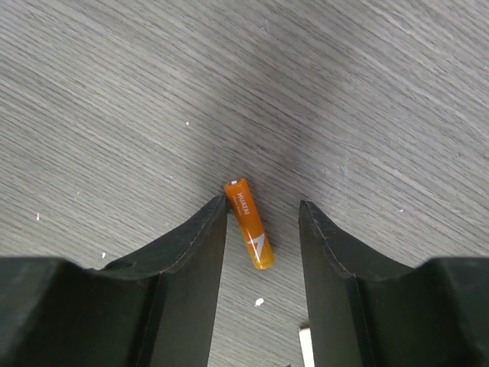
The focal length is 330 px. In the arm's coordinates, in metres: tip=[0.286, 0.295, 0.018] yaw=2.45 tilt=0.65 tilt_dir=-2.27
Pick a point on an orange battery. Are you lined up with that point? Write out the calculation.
Orange battery: pixel (237, 191)
Where the gripper would land if lowered vertically: (261, 206)
Error right in the image ≈ -0.011 m
Error up in the image ≈ 0.008 m
Image right, in the arm's axes = (cos(yaw), sin(yaw)) = (cos(2.45), sin(2.45)) = (-0.770, 0.638)
Image up, in the arm's axes = (-sin(yaw), cos(yaw)) = (-0.638, -0.770)
Move = error right × image right + error up × image up = -0.011 × (-0.770, 0.638) + 0.008 × (-0.638, -0.770) = (0.003, -0.013) m
Target = tip + move = (0.286, 0.295) + (0.003, -0.013) = (0.289, 0.282) m
Distance to move = √(0.003² + (-0.013)²) = 0.013 m
Lined up (within 0.02 m)? 0.013 < 0.02, so yes
